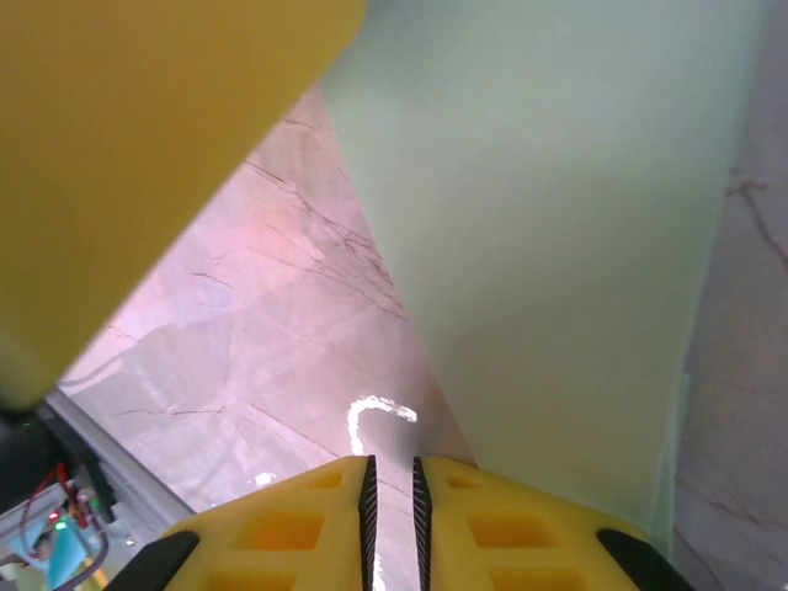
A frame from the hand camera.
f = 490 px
Aiming the tool tip at the mint-green paper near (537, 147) without moving forward requires 1.6cm to the right and 6.3cm up.
Using the gripper's own axes, the move from the fingertips to the yellow slab near (136, 104) is 1.5cm to the left, 7.0cm up and 4.1cm back.
